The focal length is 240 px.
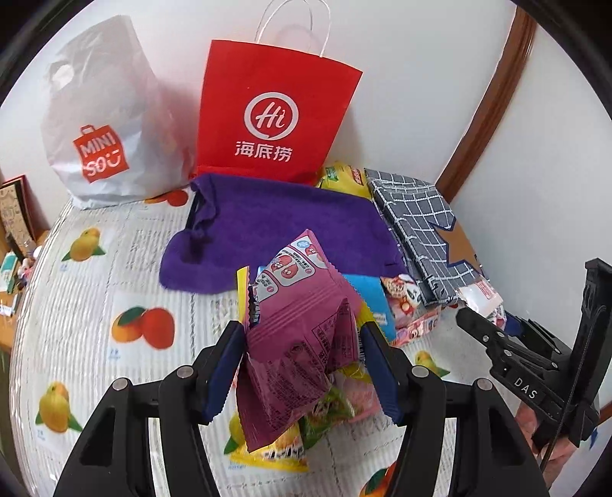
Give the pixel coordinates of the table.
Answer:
[77, 325]

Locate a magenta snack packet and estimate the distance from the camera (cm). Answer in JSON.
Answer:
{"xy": [302, 344], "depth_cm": 9.8}

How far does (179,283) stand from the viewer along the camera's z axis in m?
0.25

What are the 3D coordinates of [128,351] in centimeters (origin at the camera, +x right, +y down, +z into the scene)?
(-19.1, 9.5, 19.4)

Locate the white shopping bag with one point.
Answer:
[100,126]

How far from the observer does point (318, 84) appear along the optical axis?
0.27 meters

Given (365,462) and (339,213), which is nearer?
(365,462)

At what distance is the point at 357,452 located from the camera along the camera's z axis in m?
0.19

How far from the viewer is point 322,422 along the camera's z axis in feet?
0.59

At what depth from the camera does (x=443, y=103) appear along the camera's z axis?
0.42m

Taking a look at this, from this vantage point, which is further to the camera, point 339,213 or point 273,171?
point 339,213

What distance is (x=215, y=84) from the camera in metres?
0.25

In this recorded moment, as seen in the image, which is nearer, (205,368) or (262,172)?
(205,368)

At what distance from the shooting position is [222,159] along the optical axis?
0.36 meters

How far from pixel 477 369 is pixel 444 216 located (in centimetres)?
37.8

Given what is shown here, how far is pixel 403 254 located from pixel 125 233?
0.48 metres

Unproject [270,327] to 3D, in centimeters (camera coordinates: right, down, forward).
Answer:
(-1.4, 2.7, 10.0)

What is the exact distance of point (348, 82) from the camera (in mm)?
272

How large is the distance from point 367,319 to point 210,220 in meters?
0.30

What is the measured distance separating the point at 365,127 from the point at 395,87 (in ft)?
0.43
